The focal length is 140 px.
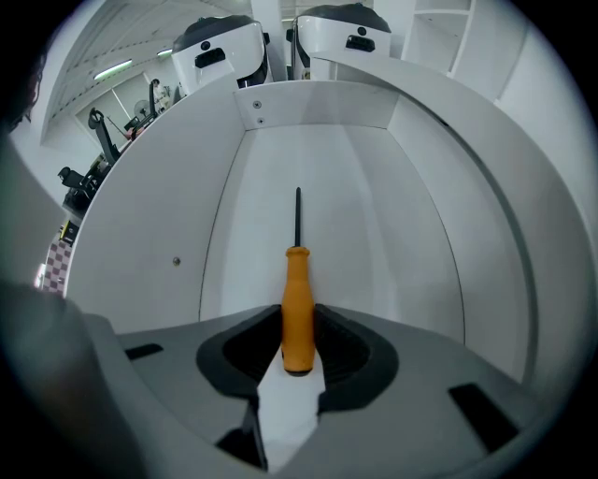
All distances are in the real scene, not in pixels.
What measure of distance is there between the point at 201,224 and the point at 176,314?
3.48 inches

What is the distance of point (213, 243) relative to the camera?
142 mm

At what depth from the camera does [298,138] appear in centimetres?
20.1

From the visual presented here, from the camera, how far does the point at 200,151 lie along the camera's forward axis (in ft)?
0.388

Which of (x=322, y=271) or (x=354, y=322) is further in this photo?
(x=322, y=271)

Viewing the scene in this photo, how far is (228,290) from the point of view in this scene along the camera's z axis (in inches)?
4.84

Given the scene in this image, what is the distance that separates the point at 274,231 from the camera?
0.467 ft

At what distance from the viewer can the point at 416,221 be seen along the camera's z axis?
136 mm

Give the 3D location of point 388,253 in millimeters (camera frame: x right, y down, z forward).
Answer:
(89, 16, 125)

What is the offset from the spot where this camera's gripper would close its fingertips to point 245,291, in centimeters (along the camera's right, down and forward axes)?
(-4.3, -0.3, 1.5)

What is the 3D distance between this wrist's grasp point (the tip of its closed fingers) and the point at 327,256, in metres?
0.053

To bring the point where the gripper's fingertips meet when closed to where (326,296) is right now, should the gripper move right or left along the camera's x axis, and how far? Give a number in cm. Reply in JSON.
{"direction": "right", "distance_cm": 3.1}

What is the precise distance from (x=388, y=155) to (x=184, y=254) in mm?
287

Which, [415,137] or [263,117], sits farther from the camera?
[263,117]

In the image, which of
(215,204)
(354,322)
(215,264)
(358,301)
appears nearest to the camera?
(354,322)

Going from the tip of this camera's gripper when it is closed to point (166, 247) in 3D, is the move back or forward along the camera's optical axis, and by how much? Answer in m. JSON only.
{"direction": "back", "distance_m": 0.020}

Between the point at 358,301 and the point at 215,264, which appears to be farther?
the point at 215,264

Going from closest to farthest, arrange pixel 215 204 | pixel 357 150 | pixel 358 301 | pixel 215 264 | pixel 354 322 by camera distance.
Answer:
pixel 354 322 < pixel 358 301 < pixel 215 264 < pixel 215 204 < pixel 357 150

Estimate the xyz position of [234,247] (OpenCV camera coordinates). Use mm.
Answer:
(-66, 11, 139)

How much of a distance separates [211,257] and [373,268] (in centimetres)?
16.3

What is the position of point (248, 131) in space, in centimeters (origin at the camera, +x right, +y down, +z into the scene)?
(-9.6, -20.2, 22.4)

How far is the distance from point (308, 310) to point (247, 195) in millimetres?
143

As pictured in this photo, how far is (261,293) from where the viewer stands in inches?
4.75

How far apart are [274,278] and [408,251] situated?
0.454 ft

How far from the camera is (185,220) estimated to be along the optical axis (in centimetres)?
10.7

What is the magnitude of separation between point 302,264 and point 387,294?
0.085m

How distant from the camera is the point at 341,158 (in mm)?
178
